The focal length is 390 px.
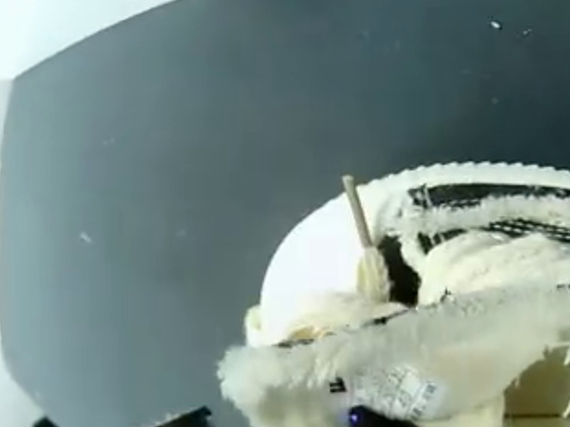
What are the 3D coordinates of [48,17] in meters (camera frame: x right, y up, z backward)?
(-0.185, 0.167, -0.240)

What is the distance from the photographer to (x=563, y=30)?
0.403 ft

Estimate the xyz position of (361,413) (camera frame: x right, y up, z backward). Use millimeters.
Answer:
(20, -51, -90)

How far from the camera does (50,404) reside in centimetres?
32.1

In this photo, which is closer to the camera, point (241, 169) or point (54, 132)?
point (241, 169)

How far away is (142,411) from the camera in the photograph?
23.6 centimetres

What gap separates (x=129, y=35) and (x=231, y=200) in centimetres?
17.0

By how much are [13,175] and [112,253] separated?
0.23 meters

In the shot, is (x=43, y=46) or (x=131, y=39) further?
(x=43, y=46)

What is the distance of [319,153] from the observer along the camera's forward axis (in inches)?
6.97

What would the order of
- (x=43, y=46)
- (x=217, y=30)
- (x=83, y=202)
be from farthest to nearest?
1. (x=43, y=46)
2. (x=83, y=202)
3. (x=217, y=30)

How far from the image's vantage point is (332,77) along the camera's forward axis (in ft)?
0.58

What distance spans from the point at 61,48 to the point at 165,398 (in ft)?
1.10

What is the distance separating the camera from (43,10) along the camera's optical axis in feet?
0.74

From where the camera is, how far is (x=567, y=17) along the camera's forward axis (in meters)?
0.12

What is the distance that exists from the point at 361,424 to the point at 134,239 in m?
0.20

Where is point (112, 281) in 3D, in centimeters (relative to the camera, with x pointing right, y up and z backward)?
(-12.2, -4.5, -25.2)

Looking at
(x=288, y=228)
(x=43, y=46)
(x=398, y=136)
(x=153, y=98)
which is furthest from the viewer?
(x=43, y=46)

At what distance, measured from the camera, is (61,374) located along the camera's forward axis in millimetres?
300

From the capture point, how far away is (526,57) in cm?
13.2

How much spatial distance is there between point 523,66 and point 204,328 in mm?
207

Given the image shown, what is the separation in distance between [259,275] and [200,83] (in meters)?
0.12

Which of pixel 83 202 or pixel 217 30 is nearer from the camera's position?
pixel 217 30
